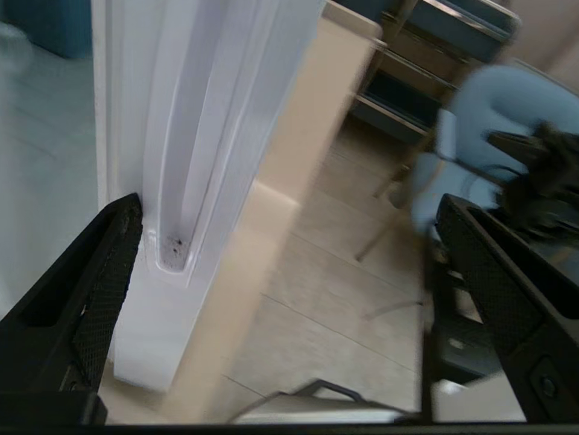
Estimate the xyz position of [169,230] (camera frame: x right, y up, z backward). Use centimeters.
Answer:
(-4.4, -0.5, -14.1)

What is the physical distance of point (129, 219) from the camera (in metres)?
0.12

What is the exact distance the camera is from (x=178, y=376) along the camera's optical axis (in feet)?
0.99

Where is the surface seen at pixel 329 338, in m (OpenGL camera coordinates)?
(0.130, -0.409, -1.342)

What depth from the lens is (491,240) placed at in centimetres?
11.0

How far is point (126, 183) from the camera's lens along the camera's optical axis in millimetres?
128

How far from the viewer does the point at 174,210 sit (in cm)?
13.3

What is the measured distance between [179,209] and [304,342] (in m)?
1.23

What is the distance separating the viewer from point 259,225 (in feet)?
1.41

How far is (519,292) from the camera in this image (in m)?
0.09

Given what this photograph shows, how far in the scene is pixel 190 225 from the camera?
140 millimetres

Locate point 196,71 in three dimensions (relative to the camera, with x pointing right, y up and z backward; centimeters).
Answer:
(-2.4, 3.7, -9.7)

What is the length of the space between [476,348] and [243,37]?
0.53 meters

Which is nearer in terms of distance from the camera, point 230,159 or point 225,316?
point 230,159

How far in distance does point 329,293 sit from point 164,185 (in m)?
1.37

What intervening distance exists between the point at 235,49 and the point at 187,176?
1.67 inches

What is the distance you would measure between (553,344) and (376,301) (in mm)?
1488

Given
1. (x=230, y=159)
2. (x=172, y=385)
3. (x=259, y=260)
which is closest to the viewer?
(x=230, y=159)

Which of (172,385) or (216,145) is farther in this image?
(172,385)

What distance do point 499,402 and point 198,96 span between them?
0.44 metres

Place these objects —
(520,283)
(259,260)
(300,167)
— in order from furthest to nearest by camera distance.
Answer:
(300,167) > (259,260) > (520,283)

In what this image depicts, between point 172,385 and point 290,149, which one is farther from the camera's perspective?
point 290,149

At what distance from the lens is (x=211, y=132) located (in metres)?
0.11
